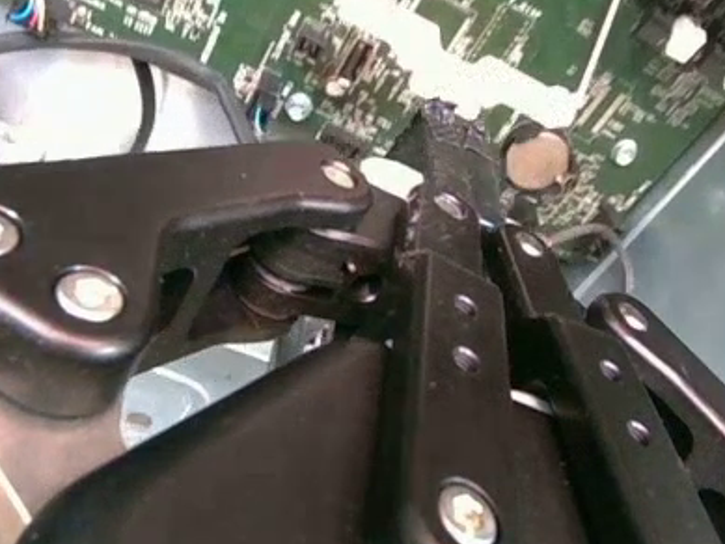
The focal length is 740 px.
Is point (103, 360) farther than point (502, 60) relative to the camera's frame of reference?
No

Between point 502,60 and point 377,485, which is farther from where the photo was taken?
point 502,60

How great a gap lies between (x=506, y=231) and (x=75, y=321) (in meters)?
0.079

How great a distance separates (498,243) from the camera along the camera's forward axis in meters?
0.124

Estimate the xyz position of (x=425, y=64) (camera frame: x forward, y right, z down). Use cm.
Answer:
(15.6, 1.4, -4.5)

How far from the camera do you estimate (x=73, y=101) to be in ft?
0.776

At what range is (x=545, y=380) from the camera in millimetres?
97

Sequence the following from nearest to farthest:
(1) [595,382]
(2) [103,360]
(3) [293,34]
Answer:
1. (2) [103,360]
2. (1) [595,382]
3. (3) [293,34]

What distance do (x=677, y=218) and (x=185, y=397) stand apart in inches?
5.89

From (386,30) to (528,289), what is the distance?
0.070m

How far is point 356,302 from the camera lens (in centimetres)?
11.5

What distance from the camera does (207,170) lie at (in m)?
0.097

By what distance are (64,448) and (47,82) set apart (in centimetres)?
19.6

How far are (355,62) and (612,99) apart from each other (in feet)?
0.256

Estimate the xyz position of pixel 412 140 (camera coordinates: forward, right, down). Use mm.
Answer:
(157, 11, -28)

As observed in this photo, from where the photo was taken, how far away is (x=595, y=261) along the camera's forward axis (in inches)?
9.68

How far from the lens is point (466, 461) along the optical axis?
0.228 ft

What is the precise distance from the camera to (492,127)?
221mm

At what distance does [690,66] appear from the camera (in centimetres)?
20.5

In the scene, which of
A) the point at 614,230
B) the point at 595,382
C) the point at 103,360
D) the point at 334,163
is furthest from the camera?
the point at 614,230

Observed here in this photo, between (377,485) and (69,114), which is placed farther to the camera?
(69,114)

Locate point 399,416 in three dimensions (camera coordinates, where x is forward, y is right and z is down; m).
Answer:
(0.073, 0.004, 0.014)

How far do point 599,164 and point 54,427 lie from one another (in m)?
0.195
